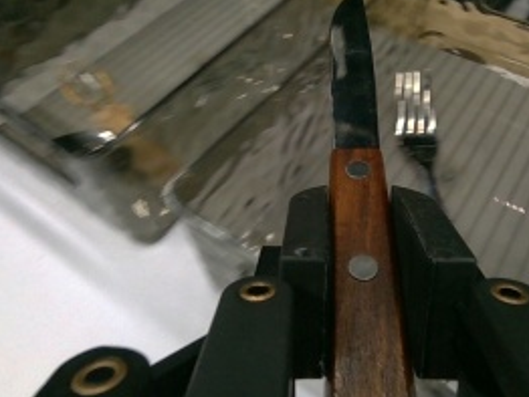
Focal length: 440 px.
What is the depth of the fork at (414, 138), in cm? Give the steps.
Physical size ~ 2.3 cm
Opposite edges: (398, 139), (435, 137)
Size in pixels = sqrt((435 - 398)**2 + (139 - 137)**2) = 37 px
Depth = focal length * physical size / size in pixels = 440 * 2.3 / 37 = 27.4 cm
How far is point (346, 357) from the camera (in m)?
0.072
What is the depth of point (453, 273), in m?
0.071
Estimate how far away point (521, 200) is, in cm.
24.9
